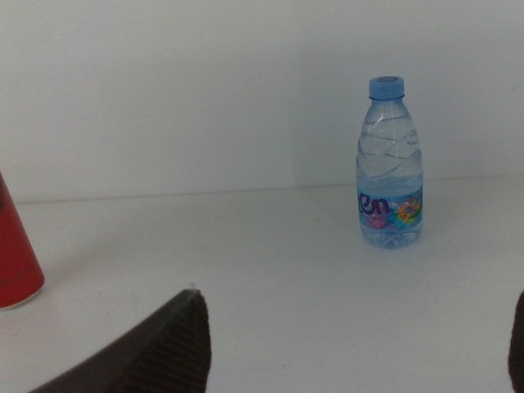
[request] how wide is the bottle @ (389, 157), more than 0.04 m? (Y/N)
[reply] Y
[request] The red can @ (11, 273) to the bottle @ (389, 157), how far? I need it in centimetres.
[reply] 36.2 cm
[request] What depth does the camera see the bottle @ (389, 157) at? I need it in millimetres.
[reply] 462 mm
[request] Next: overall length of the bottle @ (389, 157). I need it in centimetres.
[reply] 16.5 cm
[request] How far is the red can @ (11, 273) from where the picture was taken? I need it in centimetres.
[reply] 45.7 cm
